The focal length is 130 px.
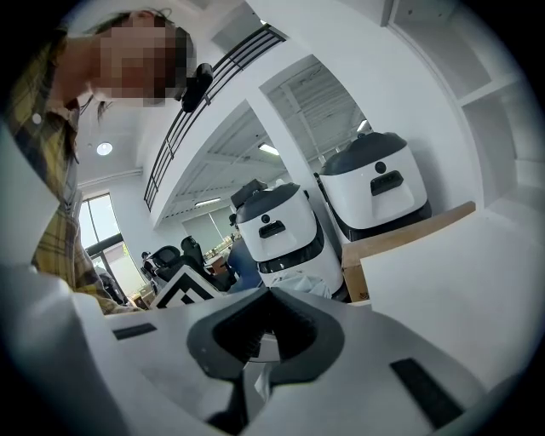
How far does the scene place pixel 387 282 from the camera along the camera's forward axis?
181 millimetres

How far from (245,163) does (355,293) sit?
349.8 cm

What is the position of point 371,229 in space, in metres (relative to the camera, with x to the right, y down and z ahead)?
(0.470, 0.039, 0.525)

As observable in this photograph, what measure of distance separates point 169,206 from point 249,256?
11.529 ft

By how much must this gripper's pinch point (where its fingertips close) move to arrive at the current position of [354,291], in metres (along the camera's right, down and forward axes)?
(0.309, 0.208, 0.289)

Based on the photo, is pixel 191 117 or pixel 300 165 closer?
pixel 300 165

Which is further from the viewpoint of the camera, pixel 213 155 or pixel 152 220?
pixel 152 220

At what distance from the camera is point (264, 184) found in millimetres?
990

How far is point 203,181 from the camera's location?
10.859ft

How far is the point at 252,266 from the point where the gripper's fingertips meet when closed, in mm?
1187

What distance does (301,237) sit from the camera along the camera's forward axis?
730mm

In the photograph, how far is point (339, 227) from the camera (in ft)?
2.318

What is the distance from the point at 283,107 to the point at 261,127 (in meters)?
0.594

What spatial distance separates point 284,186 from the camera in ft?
2.522

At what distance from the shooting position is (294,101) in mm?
1765

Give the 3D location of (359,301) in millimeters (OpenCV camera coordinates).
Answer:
(336, 310, 396)

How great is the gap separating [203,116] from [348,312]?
8.275 ft

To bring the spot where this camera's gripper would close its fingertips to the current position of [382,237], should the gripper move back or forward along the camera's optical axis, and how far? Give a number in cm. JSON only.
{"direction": "forward", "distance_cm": 28.5}

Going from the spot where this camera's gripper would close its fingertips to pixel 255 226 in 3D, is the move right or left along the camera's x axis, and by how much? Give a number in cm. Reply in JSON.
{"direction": "left", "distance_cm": 10.4}

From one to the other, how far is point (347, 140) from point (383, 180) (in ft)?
18.083

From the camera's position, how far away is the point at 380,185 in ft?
1.504

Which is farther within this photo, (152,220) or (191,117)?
(152,220)

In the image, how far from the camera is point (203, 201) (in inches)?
166.57

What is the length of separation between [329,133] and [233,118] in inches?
153.70

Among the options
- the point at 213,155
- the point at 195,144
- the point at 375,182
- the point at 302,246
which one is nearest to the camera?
the point at 375,182

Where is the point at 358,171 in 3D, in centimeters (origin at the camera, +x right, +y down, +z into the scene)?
(38.0, -22.0, 48.8)

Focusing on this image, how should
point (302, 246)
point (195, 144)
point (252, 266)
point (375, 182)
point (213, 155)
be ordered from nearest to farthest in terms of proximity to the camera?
point (375, 182), point (302, 246), point (252, 266), point (195, 144), point (213, 155)
